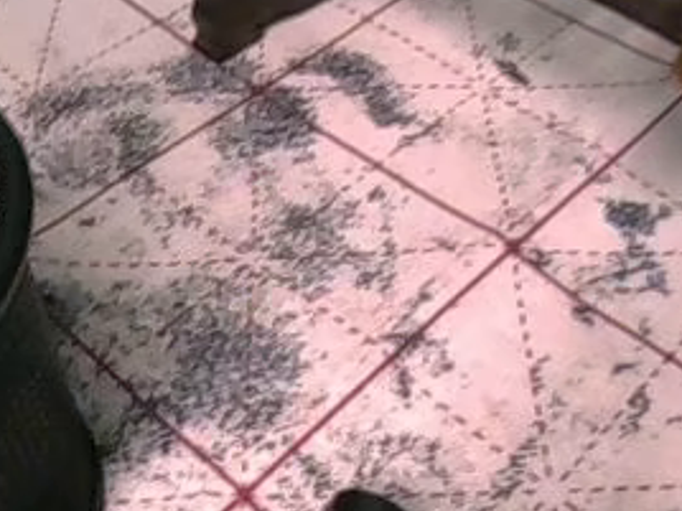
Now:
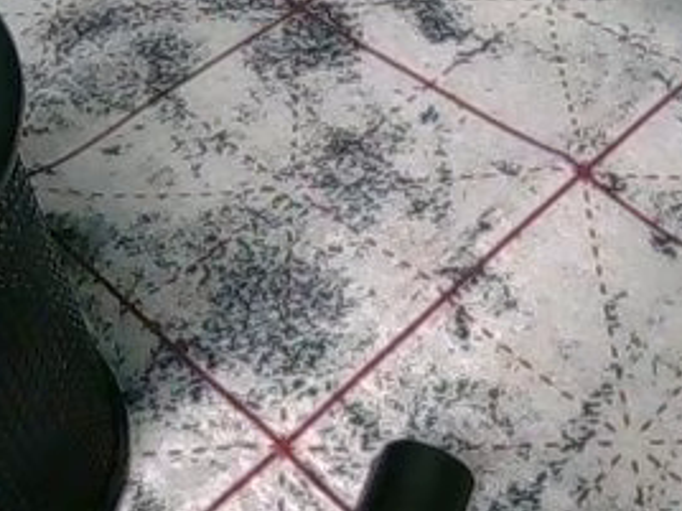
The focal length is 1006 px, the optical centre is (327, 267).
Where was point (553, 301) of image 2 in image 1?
[486, 364]
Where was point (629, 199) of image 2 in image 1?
[553, 272]
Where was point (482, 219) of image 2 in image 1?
[423, 290]
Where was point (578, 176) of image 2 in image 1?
[508, 251]
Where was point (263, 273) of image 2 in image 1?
[226, 337]
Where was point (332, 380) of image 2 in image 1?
[288, 434]
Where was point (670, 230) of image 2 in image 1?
[589, 300]
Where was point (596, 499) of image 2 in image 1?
out of view
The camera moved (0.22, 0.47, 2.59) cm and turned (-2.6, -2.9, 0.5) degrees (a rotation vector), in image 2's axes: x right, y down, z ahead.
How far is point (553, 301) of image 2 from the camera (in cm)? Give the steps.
Match in image 1: (486, 364)
Lens distortion: small
Without the rotation = (486, 364) rotated by (2.6, 2.9, -0.5) degrees = (539, 317)
Disparity in y = 317 - 301 = 16 px
Pixels from centre = 317 - 267 = 50 px
Depth = (focal length · move down - pixels from centre · move ahead) / disparity = (1006 · 0.47 - 50 · 2.59) / 16 = (472.82 - 129.5) / 16 = 343.32 / 16 = 21.5 cm
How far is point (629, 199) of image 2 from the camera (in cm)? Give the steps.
Match in image 1: (553, 272)
Lens distortion: small
Without the rotation = (553, 272) rotated by (2.6, 2.9, -0.5) degrees = (607, 224)
Disparity in y = 224 - 199 = 25 px
Pixels from centre = 224 - 267 = -43 px
Depth = (focal length · move down - pixels from centre · move ahead) / disparity = (1006 · 0.47 - (-43) · 2.59) / 25 = (472.82 - (-111.37)) / 25 = 584.19 / 25 = 23.4 cm
